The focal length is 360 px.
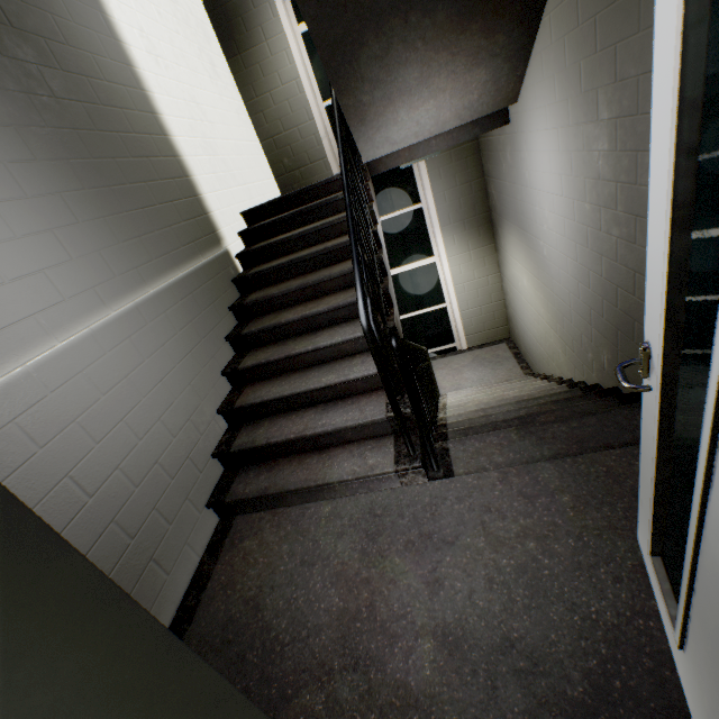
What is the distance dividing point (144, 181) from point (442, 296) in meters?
4.88

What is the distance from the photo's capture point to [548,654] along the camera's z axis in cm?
135

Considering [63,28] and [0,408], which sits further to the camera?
[63,28]

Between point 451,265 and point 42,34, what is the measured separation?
16.9ft

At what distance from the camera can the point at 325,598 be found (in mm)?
1813

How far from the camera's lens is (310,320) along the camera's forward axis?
3.05 m

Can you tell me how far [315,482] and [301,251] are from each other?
2.31 metres

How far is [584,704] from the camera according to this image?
3.97ft

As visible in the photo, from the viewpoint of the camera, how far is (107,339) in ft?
6.73

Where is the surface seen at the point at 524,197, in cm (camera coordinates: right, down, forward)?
(175, -172, 382)

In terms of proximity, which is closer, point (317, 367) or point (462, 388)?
point (317, 367)

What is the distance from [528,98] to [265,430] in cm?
349

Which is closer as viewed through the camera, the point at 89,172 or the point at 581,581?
the point at 581,581

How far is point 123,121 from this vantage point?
2.63m

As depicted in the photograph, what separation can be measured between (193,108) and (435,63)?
8.26 ft

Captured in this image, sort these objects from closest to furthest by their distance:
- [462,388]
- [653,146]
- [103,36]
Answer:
1. [653,146]
2. [103,36]
3. [462,388]

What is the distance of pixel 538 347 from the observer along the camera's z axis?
15.8 ft

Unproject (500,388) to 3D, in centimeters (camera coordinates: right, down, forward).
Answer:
(181, 37, 462)

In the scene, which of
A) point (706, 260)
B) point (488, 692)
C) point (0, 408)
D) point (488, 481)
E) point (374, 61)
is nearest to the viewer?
point (706, 260)

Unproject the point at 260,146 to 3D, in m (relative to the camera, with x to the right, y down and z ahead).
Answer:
(-1.46, -3.13, 5.28)

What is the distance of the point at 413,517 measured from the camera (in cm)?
204

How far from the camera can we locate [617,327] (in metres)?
2.57

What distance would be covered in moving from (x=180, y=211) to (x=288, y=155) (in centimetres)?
299
